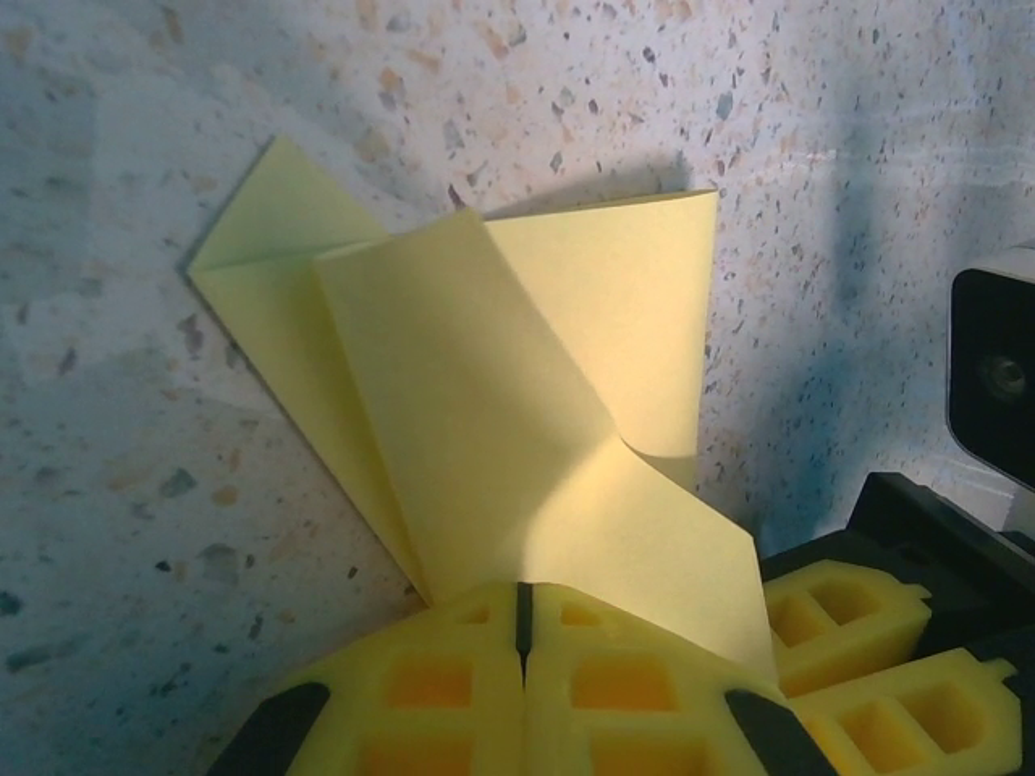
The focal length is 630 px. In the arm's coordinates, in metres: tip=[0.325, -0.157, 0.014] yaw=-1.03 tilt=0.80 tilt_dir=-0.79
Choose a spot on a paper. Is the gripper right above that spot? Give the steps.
Paper: at (487, 374)
Spot straight below the gripper: (502, 603)
Gap right in the picture ≈ -0.006 m
Gap up in the picture ≈ 0.039 m
Picture right, in the arm's axes = (cos(yaw), sin(yaw)) = (cos(-1.03), sin(-1.03)) = (0.515, -0.857)
Picture up, in the arm's axes = (-sin(yaw), cos(yaw)) = (0.857, 0.515)
Move = gap right * picture right + gap up * picture up = -0.006 * (0.515, -0.857) + 0.039 * (0.857, 0.515) = (0.030, 0.025) m
New position = tip + move = (0.325, -0.157) + (0.030, 0.025) = (0.355, -0.132) m
Length of the move = sqrt(0.030^2 + 0.025^2) = 0.039 m
Lined up (within 0.02 m)? 0.039 >= 0.02, so no
